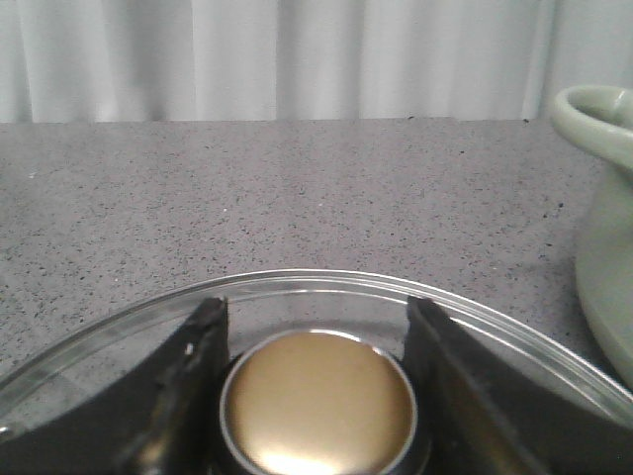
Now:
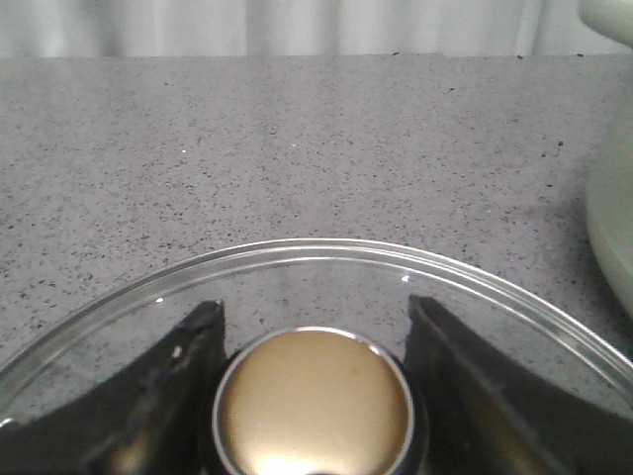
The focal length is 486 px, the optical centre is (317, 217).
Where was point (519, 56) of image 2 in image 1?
[526, 120]
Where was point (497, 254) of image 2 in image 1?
[501, 307]
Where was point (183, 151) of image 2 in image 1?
[224, 210]
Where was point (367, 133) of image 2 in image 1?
[385, 193]
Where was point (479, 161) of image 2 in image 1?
[486, 221]
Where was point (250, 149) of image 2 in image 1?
[282, 209]
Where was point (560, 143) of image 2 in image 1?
[560, 205]
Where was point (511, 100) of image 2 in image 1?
[517, 163]
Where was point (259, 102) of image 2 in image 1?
[289, 164]
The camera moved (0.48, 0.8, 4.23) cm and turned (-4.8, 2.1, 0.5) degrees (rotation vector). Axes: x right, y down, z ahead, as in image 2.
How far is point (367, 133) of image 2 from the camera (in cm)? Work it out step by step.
Match in image 1: (385, 193)
Lens distortion: small
Without the rotation = (385, 193) rotated by (4.8, -2.1, -0.5) degrees = (367, 152)
Disparity in y = 152 − 133 = 19 px
Pixels from centre = 152 − 217 = -65 px
Depth = (focal length × move down − pixels from centre × move ahead) / disparity = (486 × 0.8 − (-65) × 4.23) / 19 = (388.8 − (-274.95)) / 19 = 663.75 / 19 = 34.9 cm
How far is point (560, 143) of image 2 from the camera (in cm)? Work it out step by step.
Match in image 1: (560, 205)
Lens distortion: small
Without the rotation = (560, 205) rotated by (4.8, -2.1, -0.5) degrees = (539, 163)
Disparity in x = 539 − 560 = -21 px
Pixels from centre = 539 − 317 = 222 px
Depth = (focal length × move right − pixels from centre × move ahead) / disparity = (486 × 0.48 − 222 × 4.23) / (-21) = (233.28 − 939.06) / (-21) = -705.78 / (-21) = 33.6 cm
